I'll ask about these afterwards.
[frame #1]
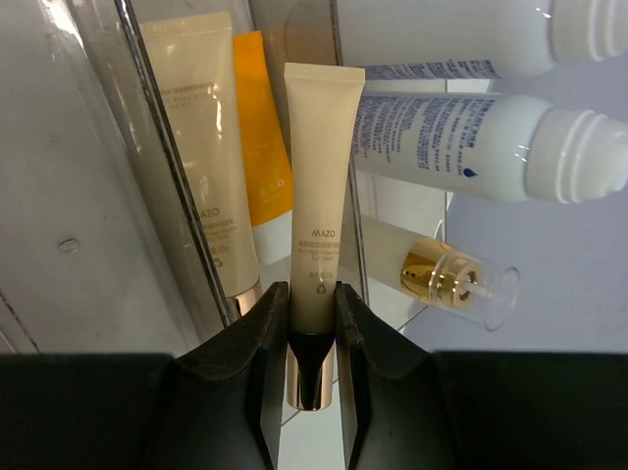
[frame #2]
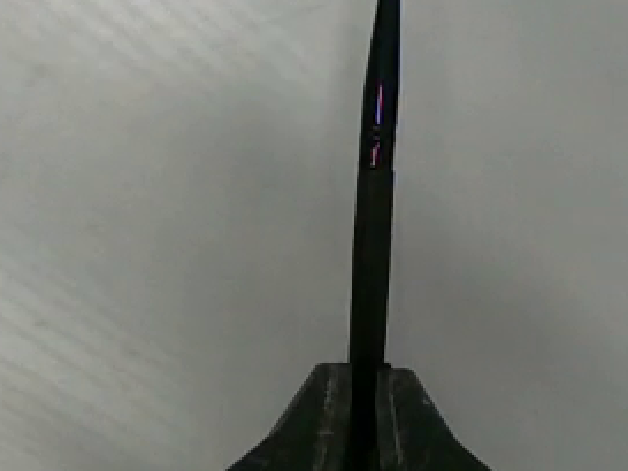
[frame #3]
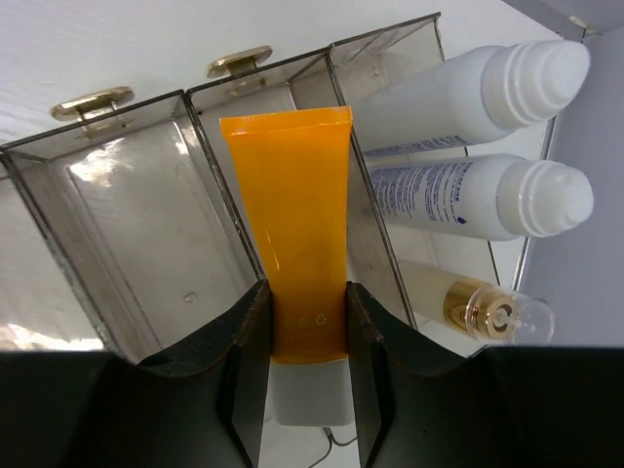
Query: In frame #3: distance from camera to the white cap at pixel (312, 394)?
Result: Approximately 13.6 centimeters
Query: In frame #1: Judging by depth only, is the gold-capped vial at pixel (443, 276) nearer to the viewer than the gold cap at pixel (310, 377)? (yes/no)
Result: No
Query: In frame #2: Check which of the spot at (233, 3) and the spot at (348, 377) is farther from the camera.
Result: The spot at (233, 3)
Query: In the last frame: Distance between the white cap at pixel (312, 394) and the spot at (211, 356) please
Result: Approximately 7.3 centimeters
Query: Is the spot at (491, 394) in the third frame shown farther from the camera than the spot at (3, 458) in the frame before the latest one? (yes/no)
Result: No
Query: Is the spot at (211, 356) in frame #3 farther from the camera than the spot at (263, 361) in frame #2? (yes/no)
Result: No
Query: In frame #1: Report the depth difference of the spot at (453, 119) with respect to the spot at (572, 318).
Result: Approximately -17.9 centimeters
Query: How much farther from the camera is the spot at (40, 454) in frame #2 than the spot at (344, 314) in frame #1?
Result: 7.3 centimeters
